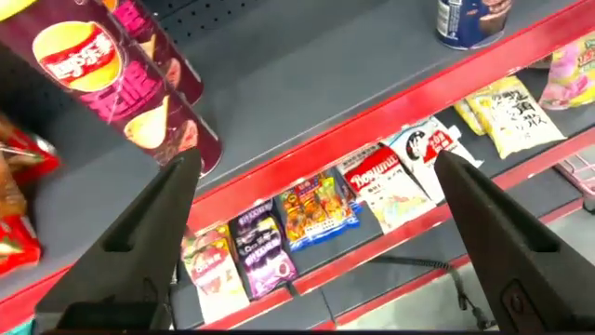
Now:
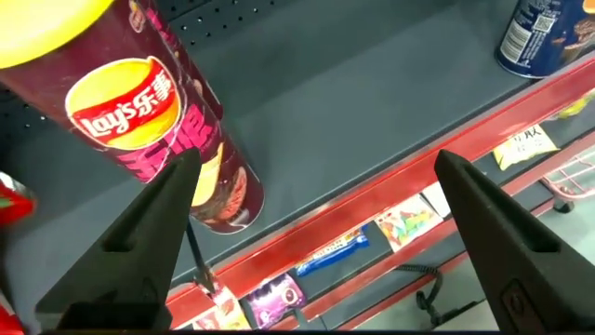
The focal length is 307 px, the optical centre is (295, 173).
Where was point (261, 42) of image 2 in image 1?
[244, 31]
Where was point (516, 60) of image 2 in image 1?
[446, 34]
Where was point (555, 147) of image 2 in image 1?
[562, 136]
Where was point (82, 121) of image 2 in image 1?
[47, 66]
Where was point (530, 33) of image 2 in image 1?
[448, 7]
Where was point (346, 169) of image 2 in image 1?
[289, 130]
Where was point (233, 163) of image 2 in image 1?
[181, 115]
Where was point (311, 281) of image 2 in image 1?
[304, 256]
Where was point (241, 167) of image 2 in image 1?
[190, 120]
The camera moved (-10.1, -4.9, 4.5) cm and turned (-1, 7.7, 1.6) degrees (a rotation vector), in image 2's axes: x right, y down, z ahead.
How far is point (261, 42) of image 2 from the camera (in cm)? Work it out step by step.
In image 1: (244, 31)
Lens distortion: small
With the camera's turn undone = (244, 31) rotated by (1, -7.7, -1.6) degrees = (195, 22)
Parallax in x = 195 - 261 = -66 px
Pixels from centre = 195 - 295 = -100 px
Depth = (focal length * move right - pixels from centre * move ahead) / parallax = (307 * (-10.1) - (-100) * 4.5) / (-66) = (-3100.7 - (-450)) / (-66) = -2650.7 / (-66) = 40.2 cm
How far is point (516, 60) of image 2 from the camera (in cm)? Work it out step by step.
In image 1: (446, 34)
Lens distortion: small
With the camera's turn undone = (446, 34) rotated by (1, -7.7, -1.6) degrees = (395, 32)
Parallax in x = 395 - 516 = -121 px
Pixels from centre = 395 - 295 = 100 px
Depth = (focal length * move right - pixels from centre * move ahead) / parallax = (307 * (-10.1) - 100 * 4.5) / (-121) = (-3100.7 - 450) / (-121) = -3550.7 / (-121) = 29.3 cm
